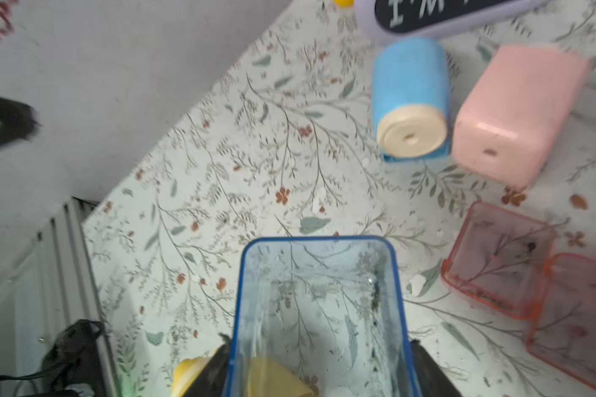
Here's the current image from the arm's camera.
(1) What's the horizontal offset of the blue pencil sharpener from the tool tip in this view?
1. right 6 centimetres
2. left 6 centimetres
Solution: 1
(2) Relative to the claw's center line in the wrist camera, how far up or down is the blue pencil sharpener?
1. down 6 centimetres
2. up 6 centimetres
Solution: 2
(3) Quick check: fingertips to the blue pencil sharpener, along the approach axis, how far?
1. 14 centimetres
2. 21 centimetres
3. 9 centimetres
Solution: 1
